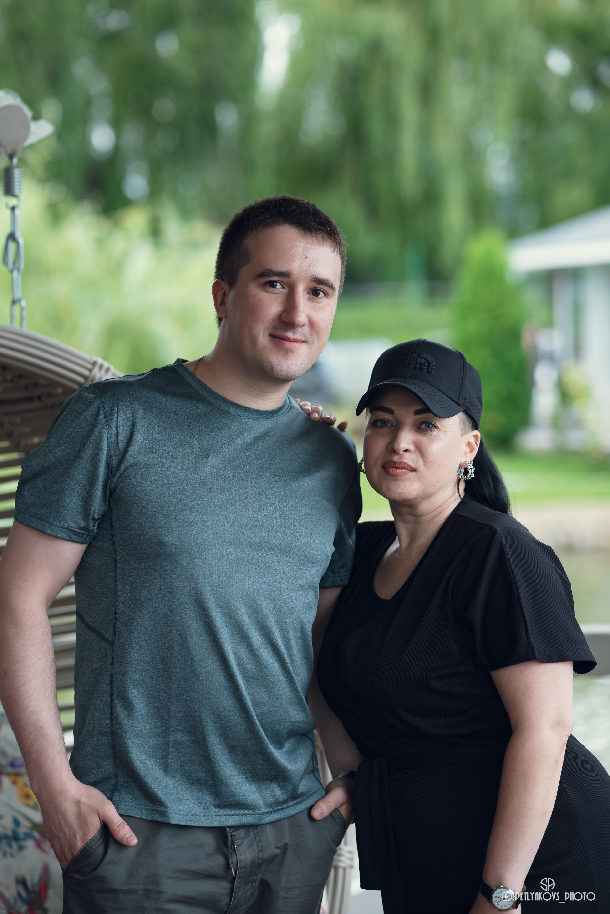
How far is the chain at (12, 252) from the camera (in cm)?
320.0
